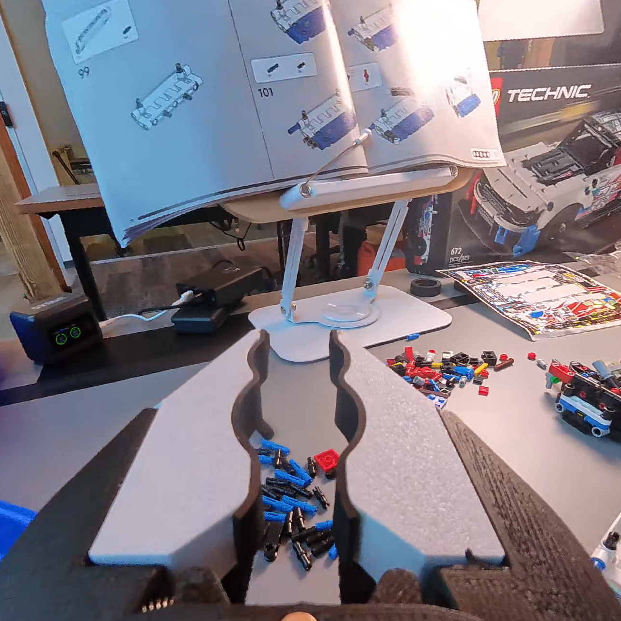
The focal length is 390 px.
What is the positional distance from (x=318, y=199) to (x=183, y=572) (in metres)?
0.35

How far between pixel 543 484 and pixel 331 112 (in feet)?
1.10

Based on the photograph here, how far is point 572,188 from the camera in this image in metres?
0.62

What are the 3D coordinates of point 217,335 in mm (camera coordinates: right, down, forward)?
(-116, 34, 482)

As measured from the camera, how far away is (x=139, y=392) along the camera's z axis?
370 millimetres

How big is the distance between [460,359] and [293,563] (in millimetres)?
261

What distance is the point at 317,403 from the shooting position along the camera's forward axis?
1.120 ft

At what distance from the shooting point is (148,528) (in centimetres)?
6.2

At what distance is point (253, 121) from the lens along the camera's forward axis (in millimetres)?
343

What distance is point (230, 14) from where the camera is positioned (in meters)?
0.34

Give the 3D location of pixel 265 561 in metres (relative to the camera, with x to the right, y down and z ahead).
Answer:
(-0.026, 0.143, 0.201)

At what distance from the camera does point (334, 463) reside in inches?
10.46

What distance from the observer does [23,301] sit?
265.5cm

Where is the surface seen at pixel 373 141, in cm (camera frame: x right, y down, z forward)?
(5.8, -15.6, 40.5)

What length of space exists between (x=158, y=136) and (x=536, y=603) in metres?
0.36

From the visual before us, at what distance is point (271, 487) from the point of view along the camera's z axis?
246 mm
